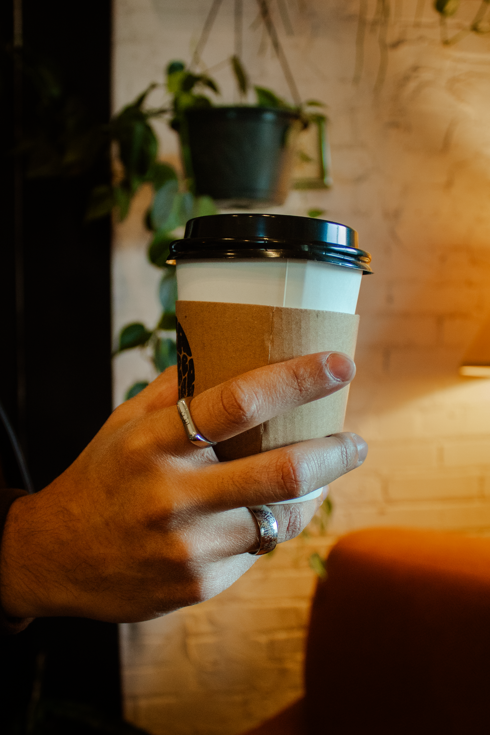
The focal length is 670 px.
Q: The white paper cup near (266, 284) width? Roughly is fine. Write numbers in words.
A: three inches
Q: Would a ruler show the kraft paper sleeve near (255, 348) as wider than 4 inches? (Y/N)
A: N
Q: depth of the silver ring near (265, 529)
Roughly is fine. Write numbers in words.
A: twelve inches
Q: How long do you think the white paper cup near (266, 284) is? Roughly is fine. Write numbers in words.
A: five inches
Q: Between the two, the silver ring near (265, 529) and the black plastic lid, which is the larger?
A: the black plastic lid
